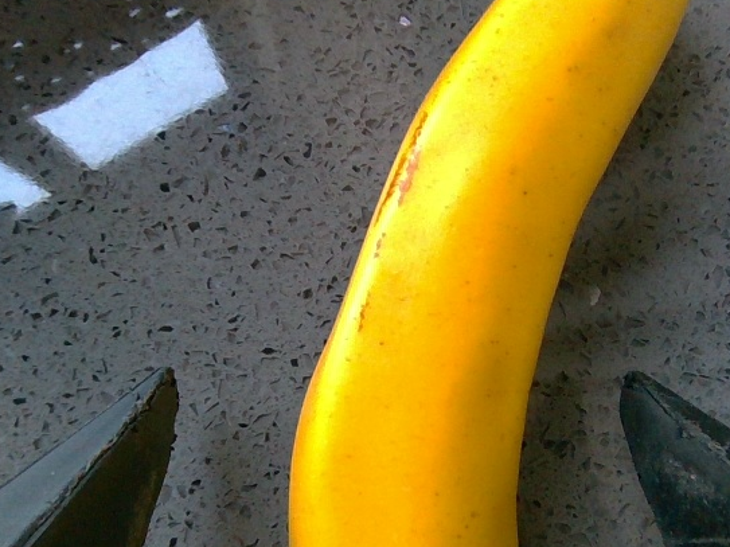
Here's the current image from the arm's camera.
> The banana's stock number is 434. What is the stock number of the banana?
The banana's stock number is 434.
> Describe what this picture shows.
A yellow banana with a few brown marks lies on a shiny grey speckled surface, with the dark tips of a gripper at the lower left and right edges.
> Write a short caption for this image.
Yellow banana on a speckled grey surface
> At what distance from the camera does the banana near (442,339) appear? A rough figure will do.
approx. 3 inches
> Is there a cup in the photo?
No, there is no cup.
